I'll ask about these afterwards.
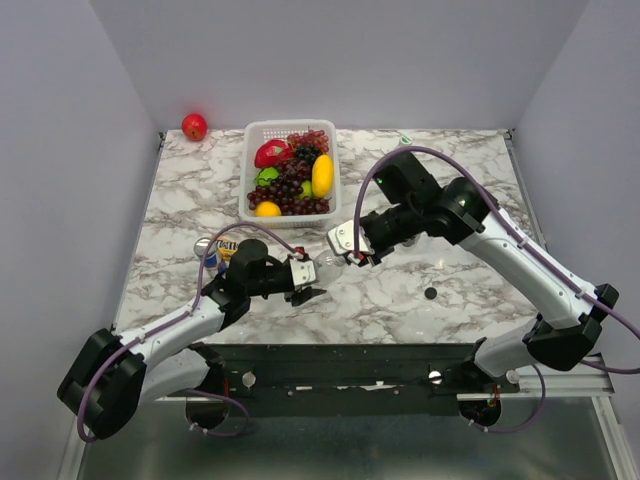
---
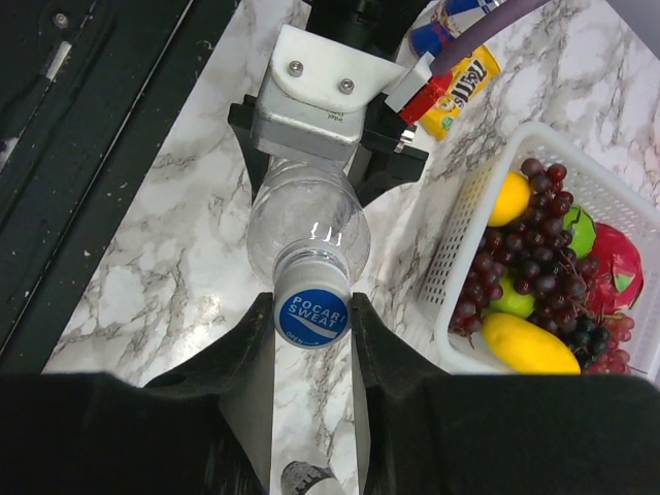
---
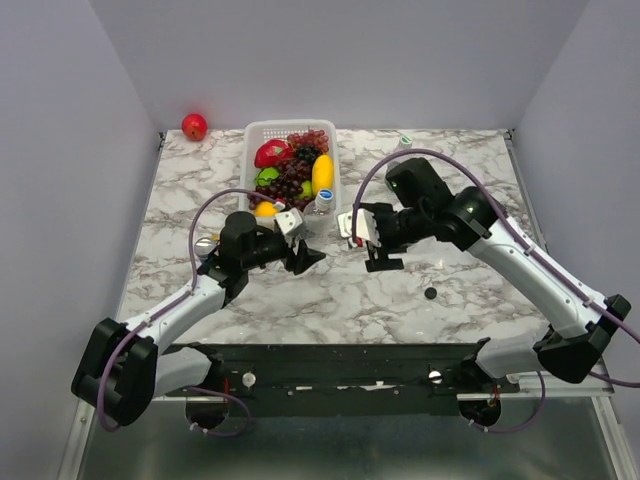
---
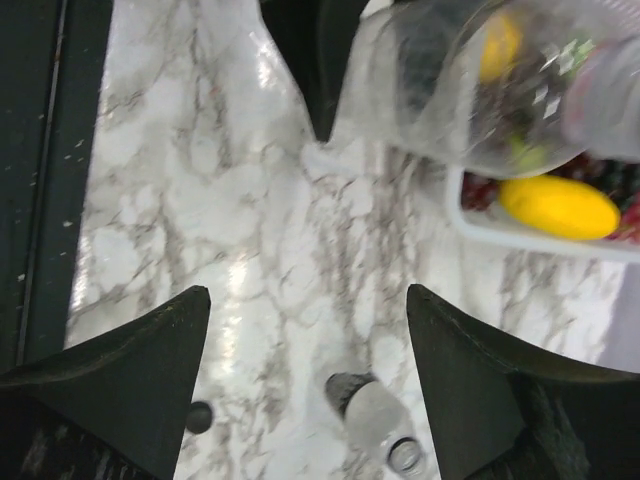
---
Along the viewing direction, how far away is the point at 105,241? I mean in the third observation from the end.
0.378 metres
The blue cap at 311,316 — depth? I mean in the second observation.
0.140 metres
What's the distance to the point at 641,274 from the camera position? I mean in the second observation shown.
0.505 metres
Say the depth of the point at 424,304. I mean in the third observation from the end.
0.461 metres
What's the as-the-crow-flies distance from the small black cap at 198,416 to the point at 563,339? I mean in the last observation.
0.498 metres
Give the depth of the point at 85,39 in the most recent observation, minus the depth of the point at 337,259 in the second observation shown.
0.175 metres
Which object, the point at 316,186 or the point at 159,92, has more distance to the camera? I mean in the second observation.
the point at 159,92
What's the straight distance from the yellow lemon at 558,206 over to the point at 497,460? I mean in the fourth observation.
0.366 metres
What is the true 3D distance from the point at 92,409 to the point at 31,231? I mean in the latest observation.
0.339 metres
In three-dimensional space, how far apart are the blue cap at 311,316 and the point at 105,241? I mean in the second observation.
0.317 metres
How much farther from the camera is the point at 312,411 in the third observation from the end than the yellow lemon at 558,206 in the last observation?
0.085 metres
